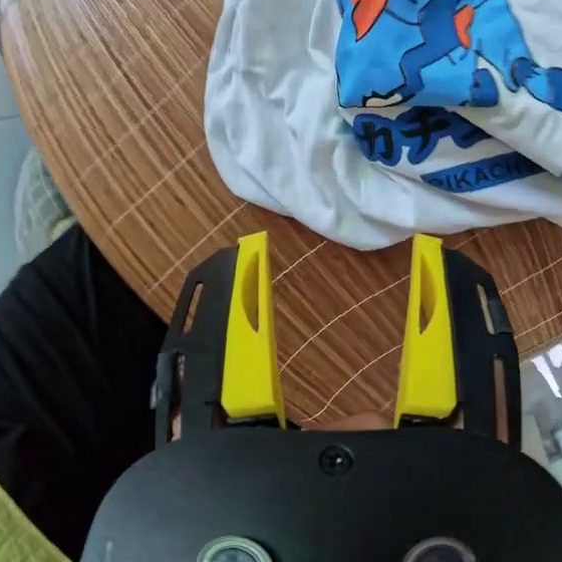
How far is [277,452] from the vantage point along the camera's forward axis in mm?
51

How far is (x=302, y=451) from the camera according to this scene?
1.99 inches

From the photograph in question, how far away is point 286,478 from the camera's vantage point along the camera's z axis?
0.047 metres

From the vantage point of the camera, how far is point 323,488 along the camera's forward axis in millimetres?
44

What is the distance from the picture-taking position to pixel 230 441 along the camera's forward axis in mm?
54

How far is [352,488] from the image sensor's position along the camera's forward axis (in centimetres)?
4.3
